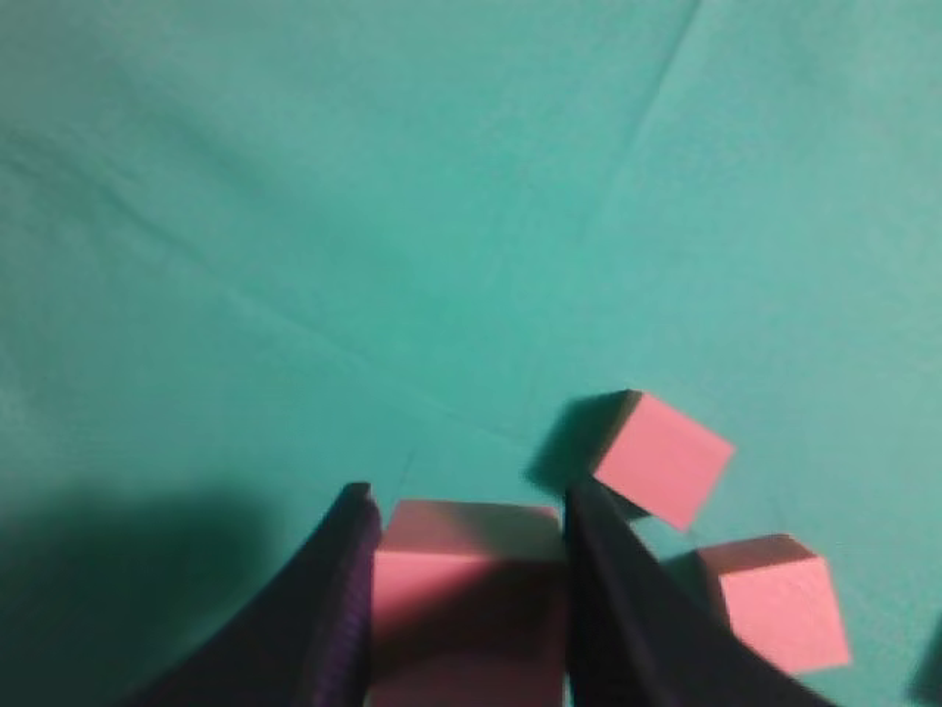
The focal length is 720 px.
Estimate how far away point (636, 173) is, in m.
0.251
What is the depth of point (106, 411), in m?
0.256
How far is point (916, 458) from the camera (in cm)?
23.7
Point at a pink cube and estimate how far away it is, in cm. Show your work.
Position in the image: (770, 585)
Endpoints: (726, 618), (833, 592)
Span in the image = √((833 − 726)² + (618 − 592)²) = 110 px
Physical span ≈ 3.1 cm
Distance from the camera = focal length × physical span ÷ span in the image = 720 × 3.1 ÷ 110 = 20.3 cm
